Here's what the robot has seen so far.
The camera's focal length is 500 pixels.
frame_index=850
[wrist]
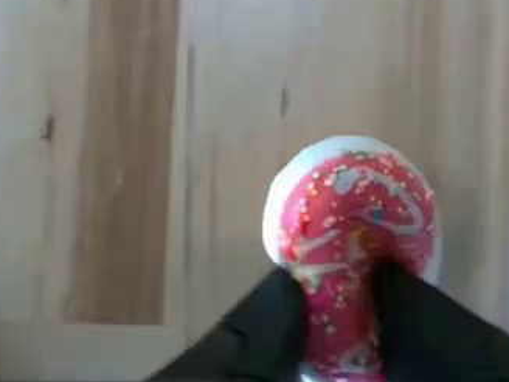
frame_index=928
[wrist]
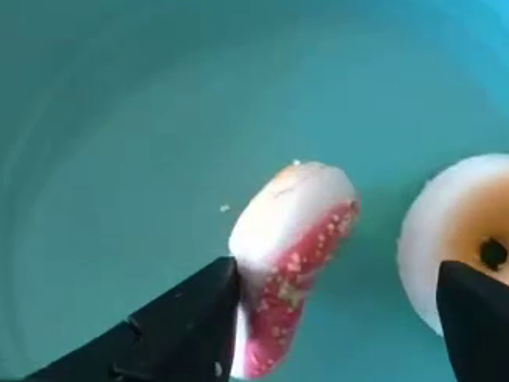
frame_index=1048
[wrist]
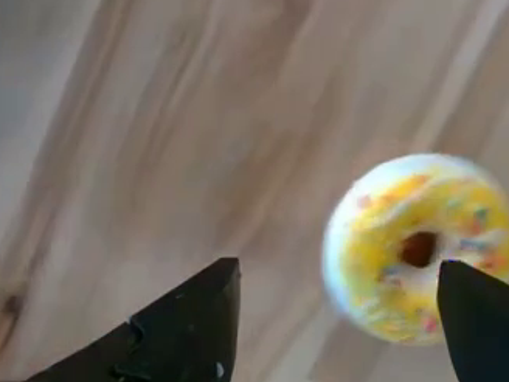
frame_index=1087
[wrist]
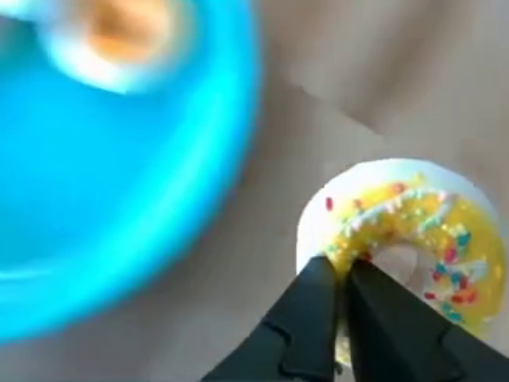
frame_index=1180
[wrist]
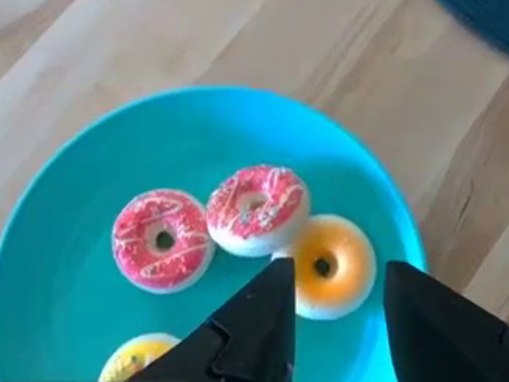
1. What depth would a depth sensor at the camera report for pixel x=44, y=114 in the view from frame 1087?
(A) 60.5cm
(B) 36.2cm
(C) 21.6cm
(C) 21.6cm
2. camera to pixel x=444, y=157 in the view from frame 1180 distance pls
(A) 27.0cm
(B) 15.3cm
(A) 27.0cm
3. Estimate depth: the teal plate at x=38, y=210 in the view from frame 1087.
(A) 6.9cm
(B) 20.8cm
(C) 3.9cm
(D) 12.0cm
(B) 20.8cm
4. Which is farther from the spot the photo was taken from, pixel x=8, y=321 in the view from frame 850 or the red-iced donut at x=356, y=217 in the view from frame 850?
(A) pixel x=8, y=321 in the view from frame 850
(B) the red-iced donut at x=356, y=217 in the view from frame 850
(A) pixel x=8, y=321 in the view from frame 850
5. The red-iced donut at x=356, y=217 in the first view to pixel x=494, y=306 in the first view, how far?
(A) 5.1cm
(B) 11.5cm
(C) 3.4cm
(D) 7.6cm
(A) 5.1cm
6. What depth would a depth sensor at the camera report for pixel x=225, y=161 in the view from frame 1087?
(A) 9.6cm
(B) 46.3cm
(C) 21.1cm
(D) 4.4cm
(C) 21.1cm
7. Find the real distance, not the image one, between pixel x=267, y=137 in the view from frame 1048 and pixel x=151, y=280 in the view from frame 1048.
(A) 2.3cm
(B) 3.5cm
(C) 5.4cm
(C) 5.4cm
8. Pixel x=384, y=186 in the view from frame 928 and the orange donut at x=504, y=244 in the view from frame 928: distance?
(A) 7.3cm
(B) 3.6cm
(B) 3.6cm
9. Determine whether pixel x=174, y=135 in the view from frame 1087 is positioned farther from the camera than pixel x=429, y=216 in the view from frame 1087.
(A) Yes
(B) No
(A) Yes
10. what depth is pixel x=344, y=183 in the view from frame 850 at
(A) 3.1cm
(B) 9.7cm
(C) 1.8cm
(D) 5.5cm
(B) 9.7cm
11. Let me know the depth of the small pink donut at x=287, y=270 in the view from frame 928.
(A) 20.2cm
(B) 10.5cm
(B) 10.5cm
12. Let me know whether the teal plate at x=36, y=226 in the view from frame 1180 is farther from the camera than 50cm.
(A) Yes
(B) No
(B) No
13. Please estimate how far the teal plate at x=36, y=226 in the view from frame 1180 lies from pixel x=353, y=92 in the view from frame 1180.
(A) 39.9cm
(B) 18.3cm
(B) 18.3cm
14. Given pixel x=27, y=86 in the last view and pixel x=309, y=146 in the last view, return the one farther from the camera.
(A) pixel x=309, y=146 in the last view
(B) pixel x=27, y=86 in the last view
(B) pixel x=27, y=86 in the last view
